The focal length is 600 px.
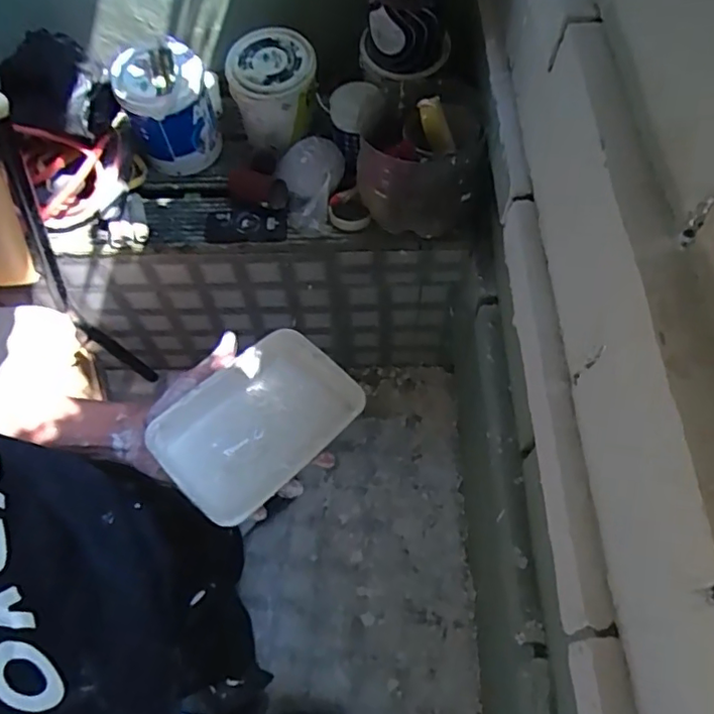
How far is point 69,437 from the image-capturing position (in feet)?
1.671

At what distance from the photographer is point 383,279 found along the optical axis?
130.3cm

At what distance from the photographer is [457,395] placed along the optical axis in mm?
1608

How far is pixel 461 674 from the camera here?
1.342m

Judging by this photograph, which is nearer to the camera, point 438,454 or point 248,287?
point 248,287

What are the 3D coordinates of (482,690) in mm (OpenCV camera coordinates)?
(274, 727, 1303)

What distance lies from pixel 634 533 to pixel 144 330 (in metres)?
1.192

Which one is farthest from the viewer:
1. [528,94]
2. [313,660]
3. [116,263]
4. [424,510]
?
[424,510]

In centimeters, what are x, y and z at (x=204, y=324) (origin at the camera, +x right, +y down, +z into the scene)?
(-36.3, -7.8, 141.8)

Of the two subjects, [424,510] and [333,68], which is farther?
[424,510]

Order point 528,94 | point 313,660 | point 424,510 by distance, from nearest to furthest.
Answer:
point 528,94 → point 313,660 → point 424,510

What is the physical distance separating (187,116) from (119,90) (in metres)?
0.127

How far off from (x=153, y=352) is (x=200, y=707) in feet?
4.011

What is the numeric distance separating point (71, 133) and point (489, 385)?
94.1 centimetres

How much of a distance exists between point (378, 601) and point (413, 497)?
0.854 feet

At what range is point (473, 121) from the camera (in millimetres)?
1140

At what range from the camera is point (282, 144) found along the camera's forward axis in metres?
1.185

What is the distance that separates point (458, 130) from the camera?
1.171 metres

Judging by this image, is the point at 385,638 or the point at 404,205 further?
the point at 385,638

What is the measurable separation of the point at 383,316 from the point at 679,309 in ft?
3.162

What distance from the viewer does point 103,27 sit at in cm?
122.1

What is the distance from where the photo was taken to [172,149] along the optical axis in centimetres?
119.1

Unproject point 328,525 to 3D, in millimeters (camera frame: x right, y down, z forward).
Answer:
(-72, 421, 1490)
